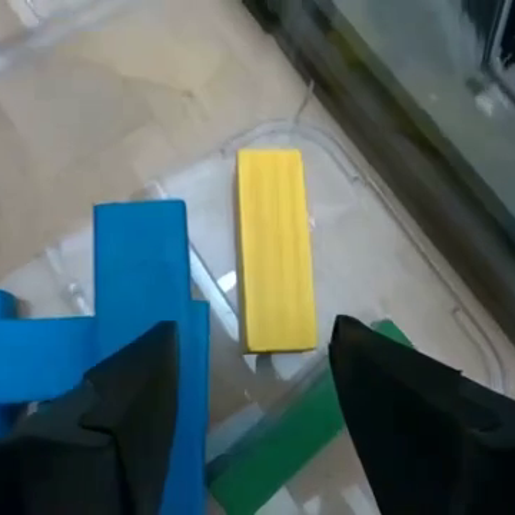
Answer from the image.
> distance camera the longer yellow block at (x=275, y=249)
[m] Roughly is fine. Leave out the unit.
0.16
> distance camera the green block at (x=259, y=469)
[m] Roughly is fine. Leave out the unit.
0.13
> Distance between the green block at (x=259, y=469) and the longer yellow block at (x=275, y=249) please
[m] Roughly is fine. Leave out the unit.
0.07
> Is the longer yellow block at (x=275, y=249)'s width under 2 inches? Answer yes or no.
Yes
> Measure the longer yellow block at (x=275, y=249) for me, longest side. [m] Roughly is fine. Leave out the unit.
0.07
